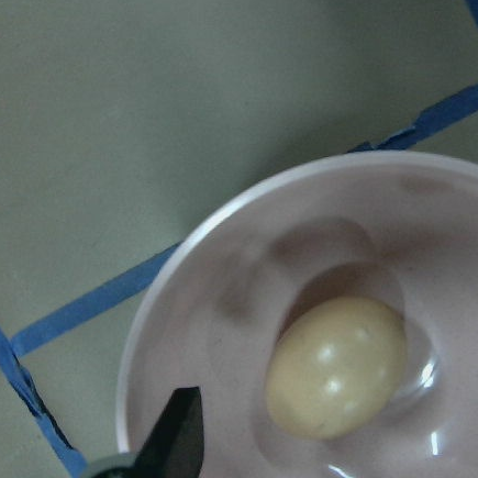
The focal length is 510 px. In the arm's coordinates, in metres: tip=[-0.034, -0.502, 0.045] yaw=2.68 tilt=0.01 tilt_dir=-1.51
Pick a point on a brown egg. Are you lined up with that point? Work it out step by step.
Brown egg: at (335, 366)
Spot straight below the gripper: (351, 380)
Gap right in the image ≈ -0.005 m
Gap up in the image ≈ 0.005 m
Image right, in the arm's axes = (cos(yaw), sin(yaw)) = (cos(2.68), sin(2.68)) = (-0.895, 0.445)
Image up, in the arm's axes = (-sin(yaw), cos(yaw)) = (-0.445, -0.895)
Move = gap right × image right + gap up × image up = -0.005 × (-0.895, 0.445) + 0.005 × (-0.445, -0.895) = (0.002, -0.007) m
Goal = tip + move = (-0.034, -0.502) + (0.002, -0.007) = (-0.032, -0.509) m
Distance to move = √(0.002² + (-0.007)²) = 0.007 m
Lined up (within 0.02 m)? 0.007 < 0.02, so yes
